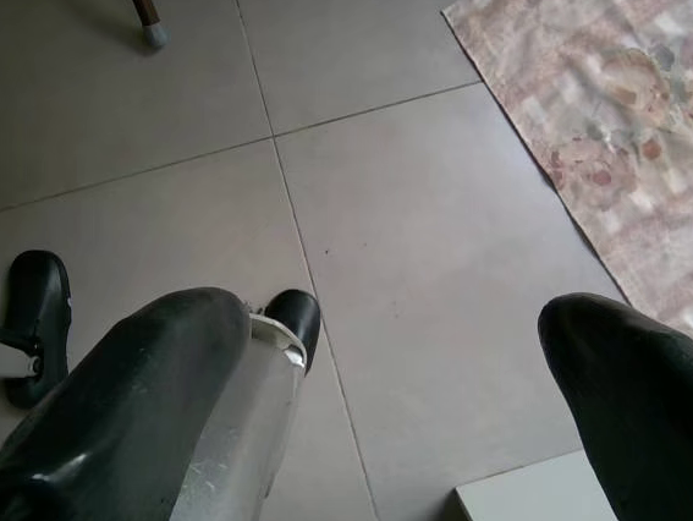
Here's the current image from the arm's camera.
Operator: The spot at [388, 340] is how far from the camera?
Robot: 648 mm or so.
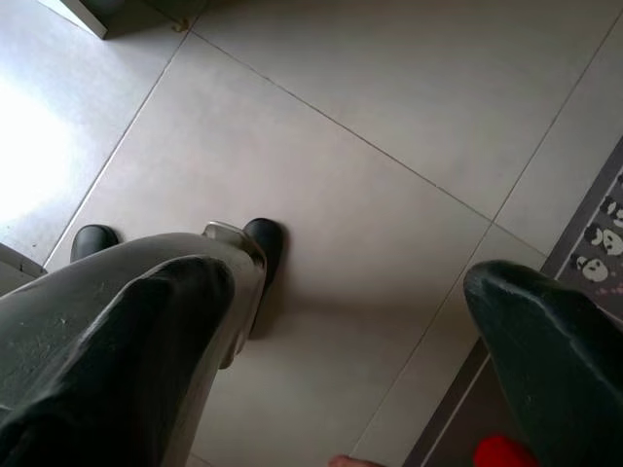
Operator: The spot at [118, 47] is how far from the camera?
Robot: 607 mm or so.
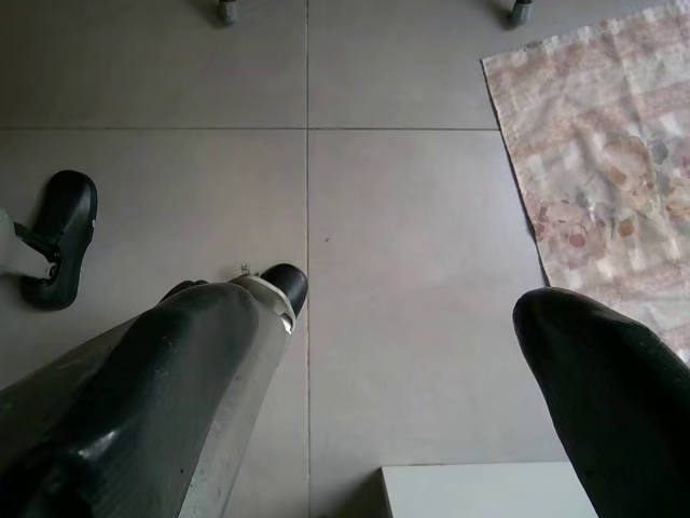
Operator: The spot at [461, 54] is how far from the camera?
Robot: 666 mm or so.
